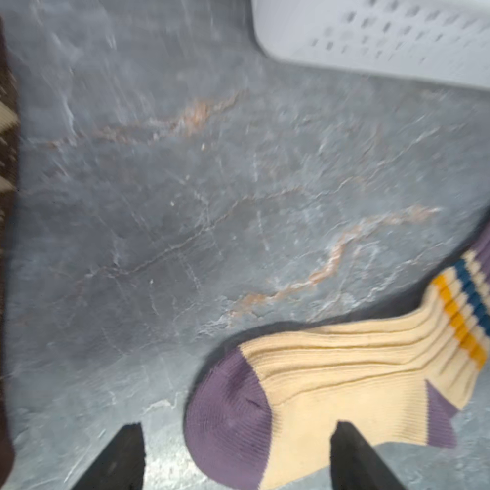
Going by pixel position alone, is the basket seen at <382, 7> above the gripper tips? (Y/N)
Y

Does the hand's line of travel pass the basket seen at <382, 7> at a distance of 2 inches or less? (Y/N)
N

